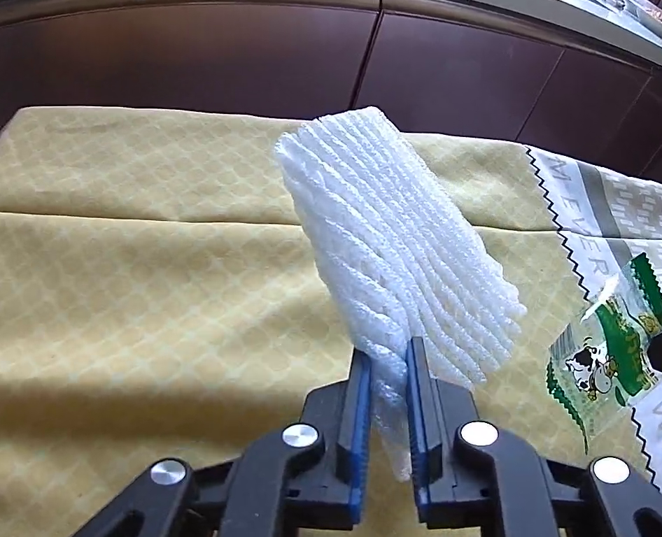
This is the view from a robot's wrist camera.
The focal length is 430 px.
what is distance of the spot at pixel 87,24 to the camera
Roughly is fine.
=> about 31 cm
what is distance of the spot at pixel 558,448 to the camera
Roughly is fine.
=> about 16 cm
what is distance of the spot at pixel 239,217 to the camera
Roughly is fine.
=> about 20 cm
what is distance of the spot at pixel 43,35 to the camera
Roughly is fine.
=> about 30 cm
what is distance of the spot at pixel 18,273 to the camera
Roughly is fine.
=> about 15 cm
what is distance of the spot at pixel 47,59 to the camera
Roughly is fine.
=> about 32 cm
